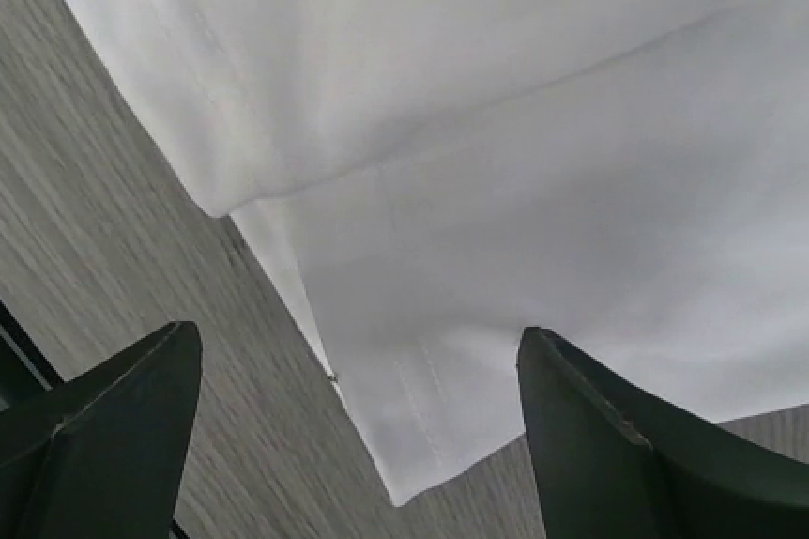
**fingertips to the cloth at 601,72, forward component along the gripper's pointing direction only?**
The cloth at 601,72 is 21 millimeters ahead.

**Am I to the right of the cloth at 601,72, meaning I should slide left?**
nope

